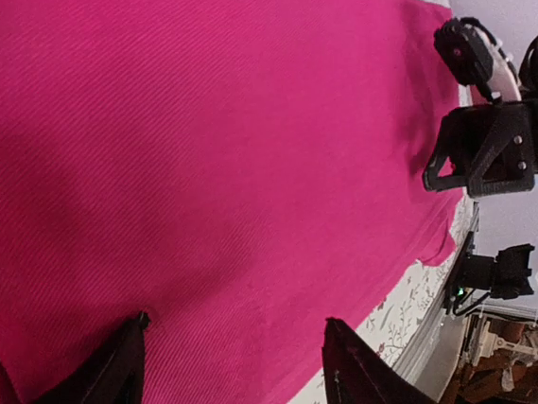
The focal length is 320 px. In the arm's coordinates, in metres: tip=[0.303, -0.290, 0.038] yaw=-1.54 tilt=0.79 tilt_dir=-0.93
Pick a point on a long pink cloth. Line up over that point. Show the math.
Long pink cloth: pixel (183, 136)
Spot straight below the gripper: (202, 317)
Error right in the image ≈ -0.005 m
Error up in the image ≈ 0.063 m
Image right, in the arm's axes = (cos(yaw), sin(yaw)) = (cos(-1.54), sin(-1.54)) = (0.031, -1.000)
Image up, in the arm's axes = (-sin(yaw), cos(yaw)) = (1.000, 0.031)
Move = error right · image right + error up · image up = -0.005 · (0.031, -1.000) + 0.063 · (1.000, 0.031) = (0.063, 0.007) m
Goal = tip + move = (0.303, -0.290) + (0.063, 0.007) = (0.366, -0.283) m
Length of the move = √(0.063² + 0.007²) = 0.063 m
Lined up already (within 0.02 m)? 0.063 ≥ 0.02, so no
